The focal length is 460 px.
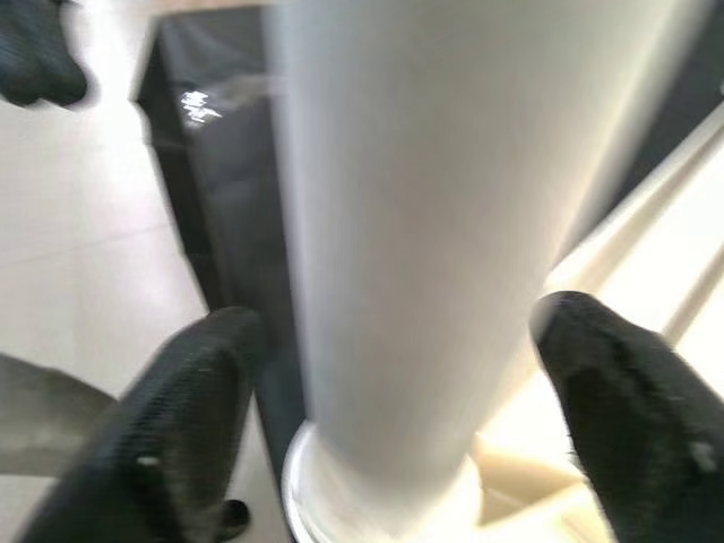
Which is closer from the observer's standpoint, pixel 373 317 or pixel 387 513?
pixel 373 317

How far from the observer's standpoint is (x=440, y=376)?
8.6 centimetres

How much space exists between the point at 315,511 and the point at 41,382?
45.6 cm

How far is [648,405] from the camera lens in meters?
0.065

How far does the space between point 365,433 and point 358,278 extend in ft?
0.139

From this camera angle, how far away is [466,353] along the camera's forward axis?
84 millimetres

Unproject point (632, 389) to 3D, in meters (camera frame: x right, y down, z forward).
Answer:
(0.040, 0.018, 0.068)

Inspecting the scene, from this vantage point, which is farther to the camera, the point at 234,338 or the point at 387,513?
the point at 387,513

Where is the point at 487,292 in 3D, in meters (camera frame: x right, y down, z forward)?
(0.020, 0.004, 0.075)

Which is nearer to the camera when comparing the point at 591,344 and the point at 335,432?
the point at 591,344

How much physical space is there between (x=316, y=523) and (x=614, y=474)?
0.090 m

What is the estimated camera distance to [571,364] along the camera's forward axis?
8.4 cm

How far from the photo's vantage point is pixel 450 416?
3.71 inches

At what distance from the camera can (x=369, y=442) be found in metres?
0.102

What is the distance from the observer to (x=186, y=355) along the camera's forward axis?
0.075 m

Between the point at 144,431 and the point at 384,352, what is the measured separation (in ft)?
0.132

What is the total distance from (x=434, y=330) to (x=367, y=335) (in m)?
0.012

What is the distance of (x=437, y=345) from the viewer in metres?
0.081

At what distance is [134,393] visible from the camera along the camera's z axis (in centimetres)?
6.8

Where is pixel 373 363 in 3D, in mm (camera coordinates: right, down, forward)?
(2, 18, 86)
